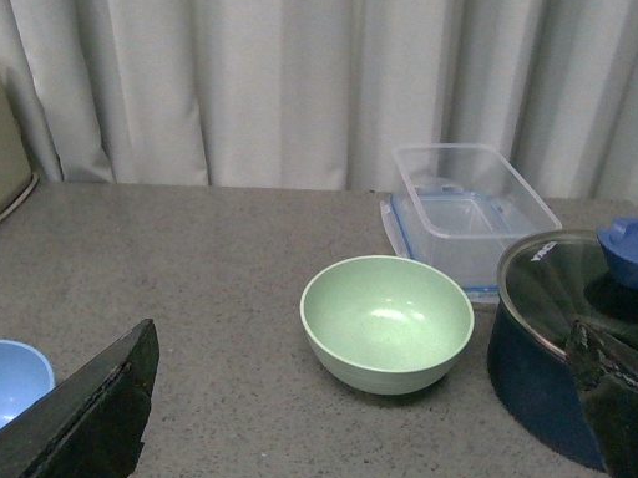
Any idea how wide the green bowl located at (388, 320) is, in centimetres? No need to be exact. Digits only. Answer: 13
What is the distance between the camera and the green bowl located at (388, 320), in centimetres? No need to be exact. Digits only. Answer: 45
